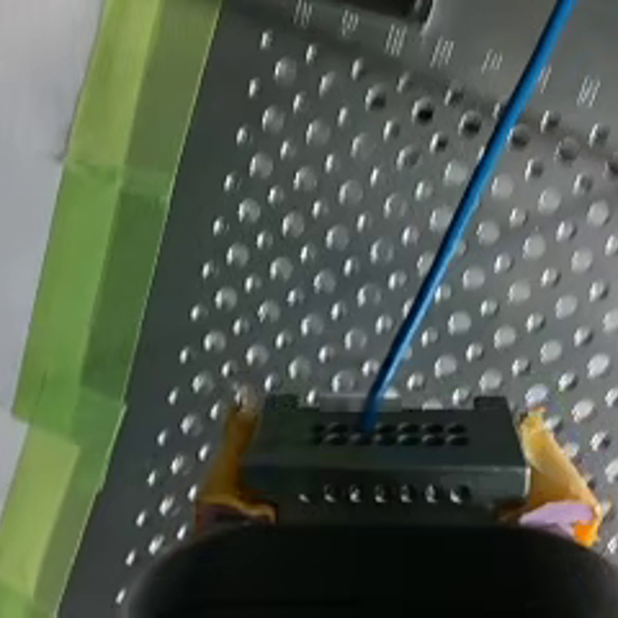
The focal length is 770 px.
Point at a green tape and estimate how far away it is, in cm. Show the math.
Location: (148, 57)
Edge pixels: (38, 293), (141, 318)
Apparent size = sqrt((141 - 38)^2 + (318 - 293)^2) = 106 px
Physical size ≈ 4.8 cm
Depth = focal length * physical size / apparent size = 770 * 4.8 / 106 = 34.9 cm
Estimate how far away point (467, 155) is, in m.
0.317
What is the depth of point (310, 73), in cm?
32.1
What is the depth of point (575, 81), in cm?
30.8
